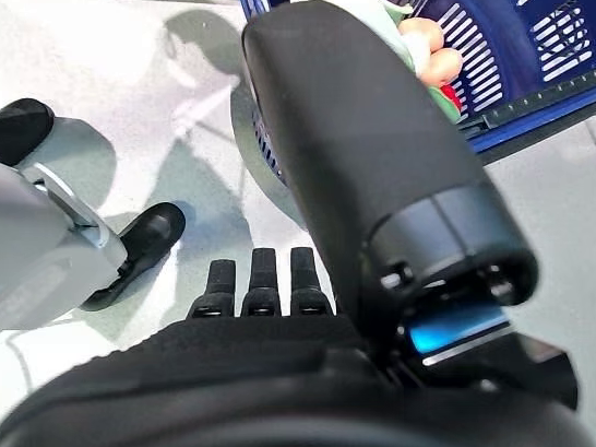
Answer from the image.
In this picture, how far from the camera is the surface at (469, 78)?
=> Looking through the camera, the surface at (469, 78) is about 55.5 centimetres away.
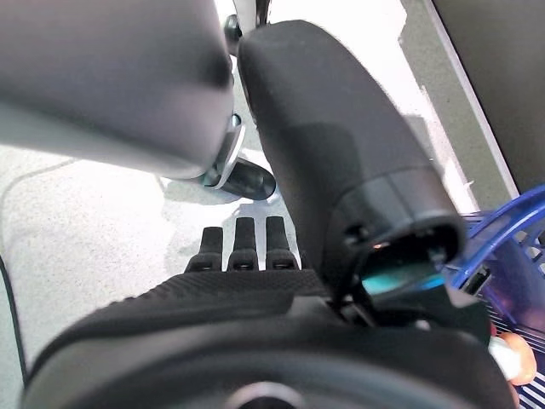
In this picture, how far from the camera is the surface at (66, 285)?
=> Looking through the camera, the surface at (66, 285) is about 44.5 centimetres away.
